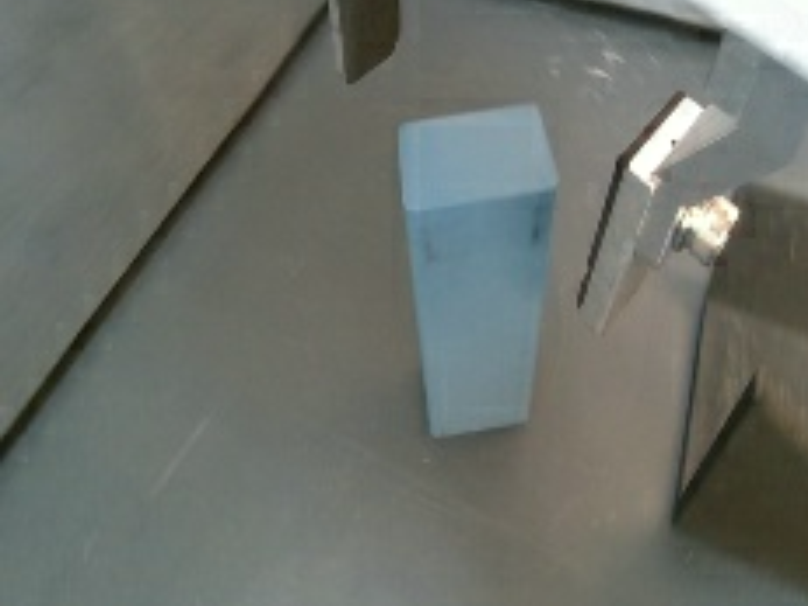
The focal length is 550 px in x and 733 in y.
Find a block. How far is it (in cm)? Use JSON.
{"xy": [477, 190], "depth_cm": 14.1}
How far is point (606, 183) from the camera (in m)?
0.277
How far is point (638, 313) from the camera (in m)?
0.240
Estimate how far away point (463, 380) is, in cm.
19.4
